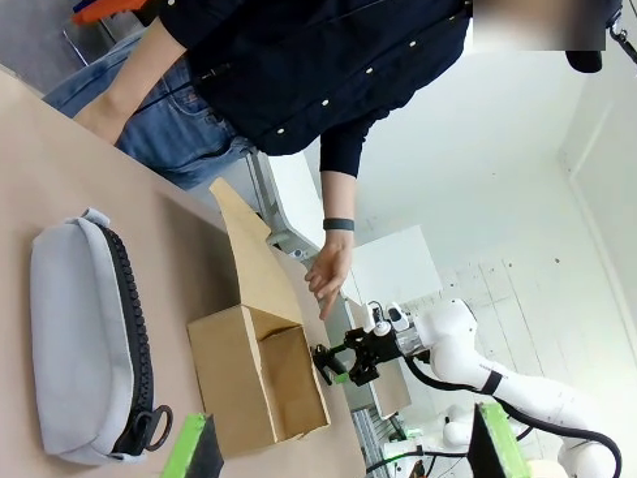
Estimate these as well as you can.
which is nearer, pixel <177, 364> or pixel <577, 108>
pixel <177, 364>
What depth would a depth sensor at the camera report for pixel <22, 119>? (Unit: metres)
0.42
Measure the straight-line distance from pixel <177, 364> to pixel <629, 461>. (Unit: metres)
3.62
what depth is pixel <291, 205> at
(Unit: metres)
1.47
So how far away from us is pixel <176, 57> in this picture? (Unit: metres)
0.64
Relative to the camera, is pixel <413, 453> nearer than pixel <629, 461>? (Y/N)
Y
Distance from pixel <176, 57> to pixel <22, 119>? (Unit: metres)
0.27
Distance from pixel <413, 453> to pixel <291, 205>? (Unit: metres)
1.25
